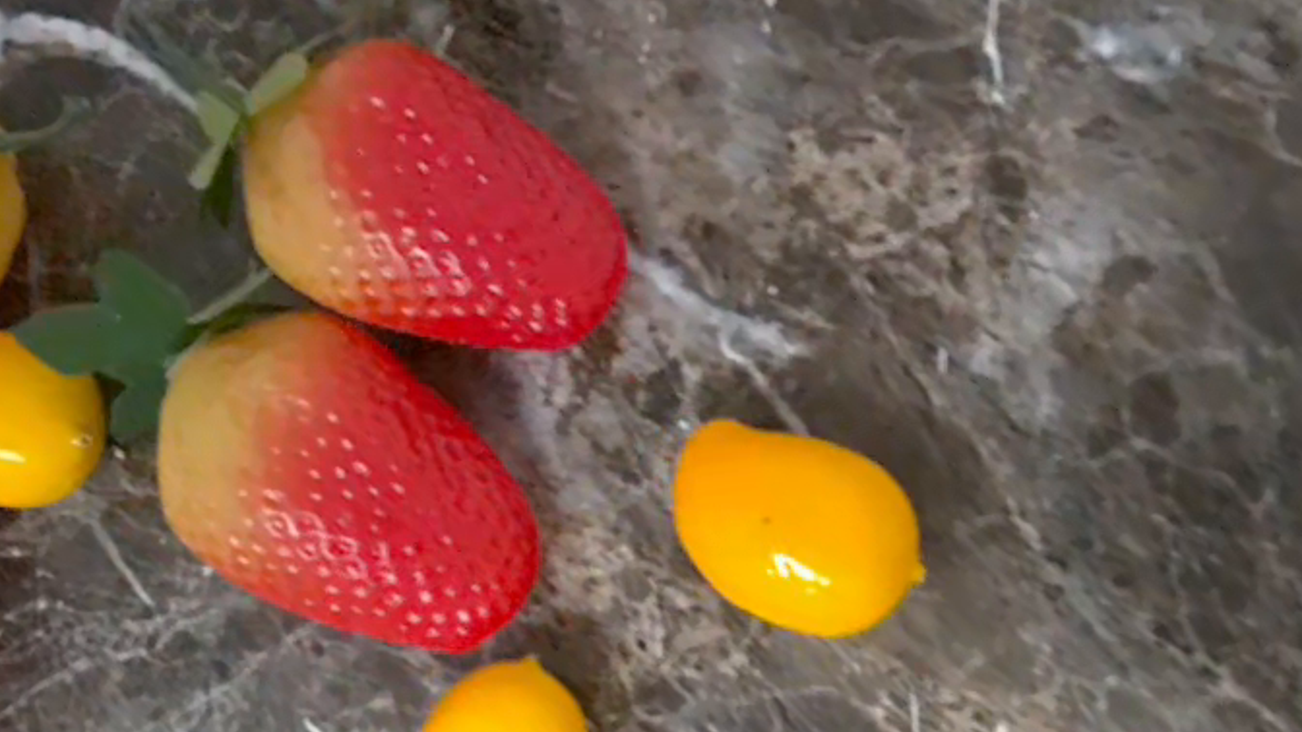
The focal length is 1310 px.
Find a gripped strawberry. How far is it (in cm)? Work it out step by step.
Location: (326, 477)
Endpoints: (183, 357), (495, 632)
Apparent size = sqrt((495 - 183)**2 + (632 - 357)**2) = 416 px
True size ~ 6.1 cm
Depth = focal length * true size / apparent size = 1310 * 6.1 / 416 = 19.2 cm
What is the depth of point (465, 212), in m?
0.19
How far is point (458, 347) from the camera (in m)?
0.22
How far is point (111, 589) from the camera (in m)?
0.22
